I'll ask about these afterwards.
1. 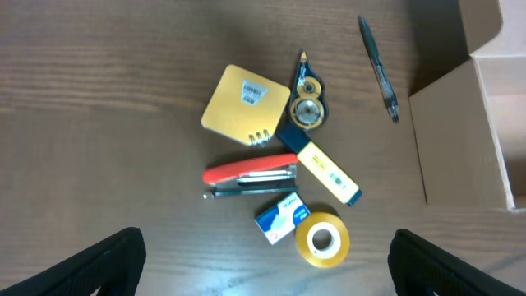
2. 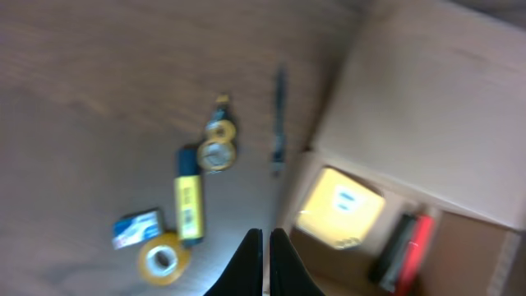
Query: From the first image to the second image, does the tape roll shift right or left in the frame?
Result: Left.
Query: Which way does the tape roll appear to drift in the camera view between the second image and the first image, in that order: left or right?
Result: Right.
